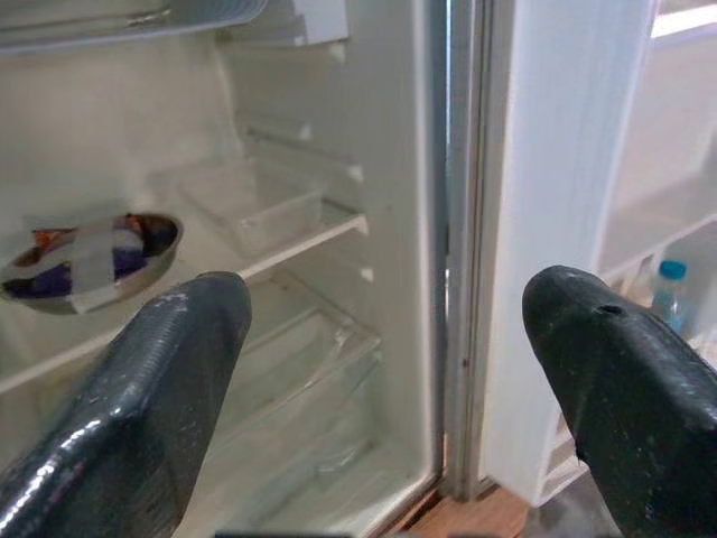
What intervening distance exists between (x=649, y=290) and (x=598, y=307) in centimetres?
63.7

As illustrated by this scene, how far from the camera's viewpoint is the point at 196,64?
1.891 ft

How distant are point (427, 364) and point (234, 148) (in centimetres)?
37.0

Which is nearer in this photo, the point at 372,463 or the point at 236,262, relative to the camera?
the point at 236,262

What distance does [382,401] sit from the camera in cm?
64.6

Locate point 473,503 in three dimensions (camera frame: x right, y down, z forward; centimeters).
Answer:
(17.0, 36.0, 68.8)

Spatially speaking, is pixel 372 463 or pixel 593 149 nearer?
pixel 593 149

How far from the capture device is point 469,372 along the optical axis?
0.515 m

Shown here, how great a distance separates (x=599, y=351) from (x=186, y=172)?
628 mm

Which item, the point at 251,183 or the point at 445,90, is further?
the point at 251,183

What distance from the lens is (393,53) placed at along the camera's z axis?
343 millimetres

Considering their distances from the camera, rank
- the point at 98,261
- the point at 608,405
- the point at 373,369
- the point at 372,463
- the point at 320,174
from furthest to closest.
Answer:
the point at 372,463, the point at 373,369, the point at 320,174, the point at 98,261, the point at 608,405

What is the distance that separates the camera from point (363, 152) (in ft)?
1.378

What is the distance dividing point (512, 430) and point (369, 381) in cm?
20.2

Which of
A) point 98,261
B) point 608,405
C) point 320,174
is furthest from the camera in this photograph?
point 320,174

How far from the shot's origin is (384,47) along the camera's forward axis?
1.136 feet

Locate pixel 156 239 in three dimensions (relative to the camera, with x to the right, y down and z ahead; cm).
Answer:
(-19.9, -2.8, 43.5)

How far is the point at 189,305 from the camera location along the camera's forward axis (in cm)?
7.5

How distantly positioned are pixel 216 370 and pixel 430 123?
32.4cm

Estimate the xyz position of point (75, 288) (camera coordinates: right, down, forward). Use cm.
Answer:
(-24.2, 1.7, 37.9)

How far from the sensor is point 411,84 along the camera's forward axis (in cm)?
34.8

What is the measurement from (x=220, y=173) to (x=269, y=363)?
0.271 m

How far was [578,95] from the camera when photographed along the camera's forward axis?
0.972 feet
